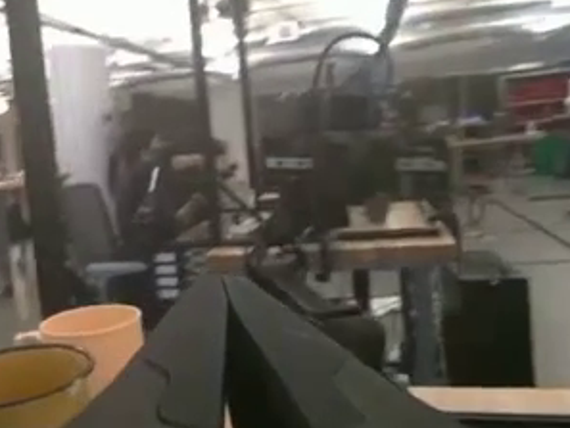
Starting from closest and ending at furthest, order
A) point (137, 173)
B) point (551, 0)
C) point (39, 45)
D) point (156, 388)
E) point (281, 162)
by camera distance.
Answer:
point (156, 388), point (281, 162), point (39, 45), point (137, 173), point (551, 0)

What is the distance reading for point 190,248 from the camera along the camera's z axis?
230.8cm

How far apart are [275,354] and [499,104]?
533.5cm

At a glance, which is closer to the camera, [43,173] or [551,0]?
[43,173]

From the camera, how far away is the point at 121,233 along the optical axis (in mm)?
2498

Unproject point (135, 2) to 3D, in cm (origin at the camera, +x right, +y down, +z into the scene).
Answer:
(-101.0, -142.5, 409.1)

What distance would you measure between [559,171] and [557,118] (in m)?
0.42

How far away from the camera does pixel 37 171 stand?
0.76 meters

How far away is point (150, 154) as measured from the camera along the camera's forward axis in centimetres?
246.4

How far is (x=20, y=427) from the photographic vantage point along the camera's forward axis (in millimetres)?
347

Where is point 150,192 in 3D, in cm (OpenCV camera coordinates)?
(-53.6, -8.4, 243.5)

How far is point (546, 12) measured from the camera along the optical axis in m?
4.91

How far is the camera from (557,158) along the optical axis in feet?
17.08

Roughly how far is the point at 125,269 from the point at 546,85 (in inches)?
151.62

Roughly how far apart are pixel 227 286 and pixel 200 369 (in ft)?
0.10

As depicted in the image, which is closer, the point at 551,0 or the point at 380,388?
the point at 380,388

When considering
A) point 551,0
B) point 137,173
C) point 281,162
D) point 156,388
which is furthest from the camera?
point 551,0

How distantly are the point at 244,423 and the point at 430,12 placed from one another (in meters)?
5.17

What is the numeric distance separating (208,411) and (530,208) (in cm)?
581.1

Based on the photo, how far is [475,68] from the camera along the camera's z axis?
5043 mm

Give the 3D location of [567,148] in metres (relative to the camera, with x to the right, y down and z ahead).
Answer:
(2.100, -0.500, 5.183)

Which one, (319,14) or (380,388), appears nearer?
(380,388)

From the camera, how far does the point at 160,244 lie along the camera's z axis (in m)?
2.39
